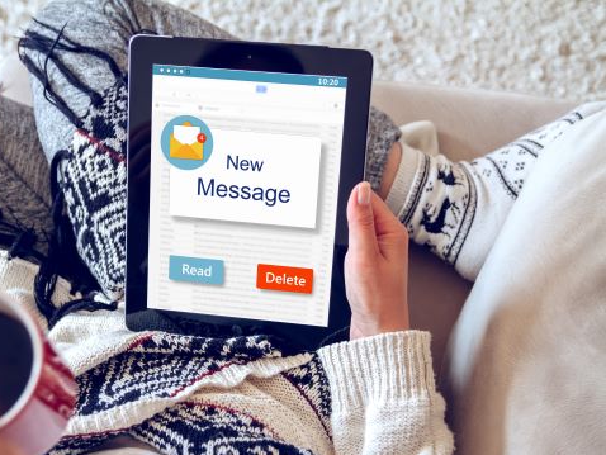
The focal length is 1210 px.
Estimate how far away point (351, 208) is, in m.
0.920
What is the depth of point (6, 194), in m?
1.083
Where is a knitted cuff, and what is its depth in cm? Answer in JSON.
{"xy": [380, 369], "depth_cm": 93.8}
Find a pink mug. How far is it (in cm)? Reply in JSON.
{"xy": [45, 369], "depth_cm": 68.4}
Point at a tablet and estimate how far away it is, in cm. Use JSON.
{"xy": [242, 185], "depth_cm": 94.4}
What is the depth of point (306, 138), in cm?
93.5
